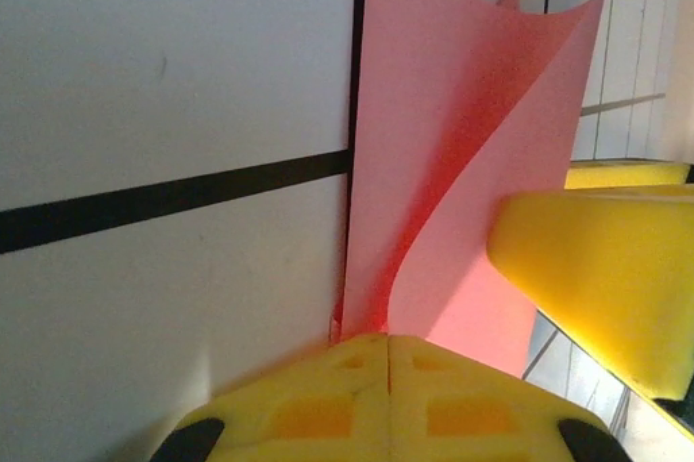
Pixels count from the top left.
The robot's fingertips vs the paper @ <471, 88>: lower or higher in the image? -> In the image, the robot's fingertips appear lower than the paper @ <471, 88>.
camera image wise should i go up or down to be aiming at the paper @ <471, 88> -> Head up to aim at the paper @ <471, 88>.
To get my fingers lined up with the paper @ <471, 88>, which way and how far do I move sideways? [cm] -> Estimate: 1.9cm to the right.
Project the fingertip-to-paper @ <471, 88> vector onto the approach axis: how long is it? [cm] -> Looks like 4.0cm.
